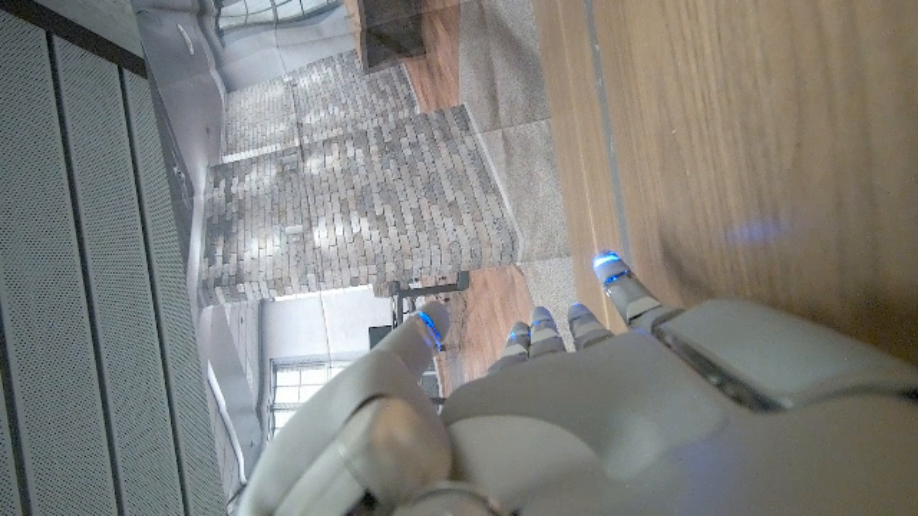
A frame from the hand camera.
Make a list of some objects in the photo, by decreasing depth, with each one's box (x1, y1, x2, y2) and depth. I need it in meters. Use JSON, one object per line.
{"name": "gray perforated panel", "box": [125, 73, 225, 515], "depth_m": 1.342}
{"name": "gray perforated panel", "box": [55, 39, 184, 515], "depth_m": 1.157}
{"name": "window", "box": [270, 360, 350, 437], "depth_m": 0.683}
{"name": "black metal frame", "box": [390, 271, 470, 328], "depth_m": 0.593}

